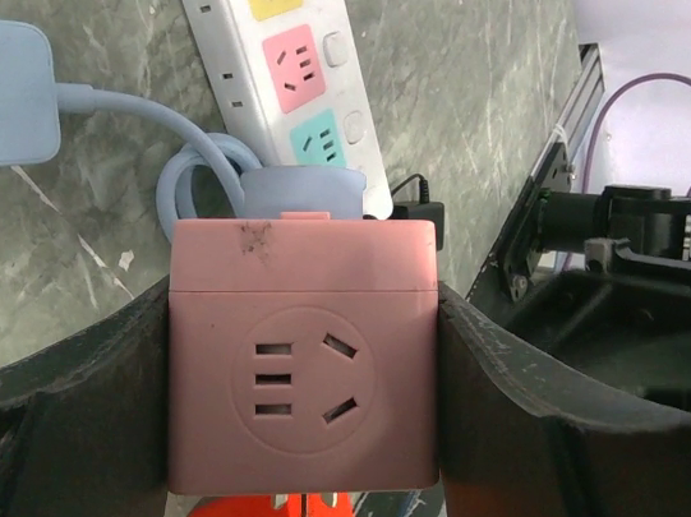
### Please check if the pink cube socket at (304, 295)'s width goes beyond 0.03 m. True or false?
true

